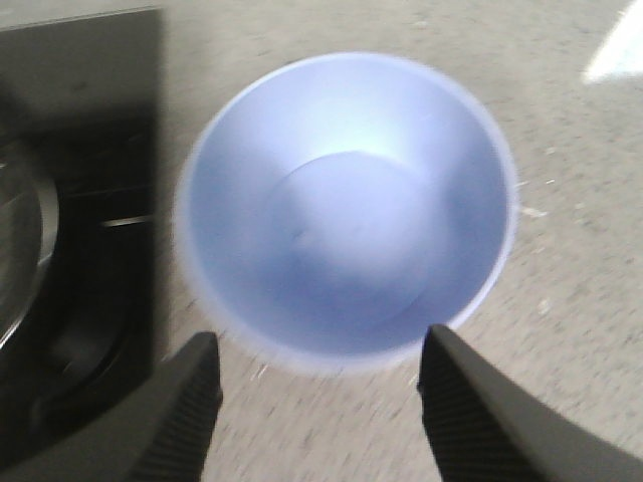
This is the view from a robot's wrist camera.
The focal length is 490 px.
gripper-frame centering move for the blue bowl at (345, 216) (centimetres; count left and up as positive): [-1.3, -2.2]
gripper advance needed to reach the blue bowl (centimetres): 17.4
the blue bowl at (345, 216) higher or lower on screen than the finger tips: higher
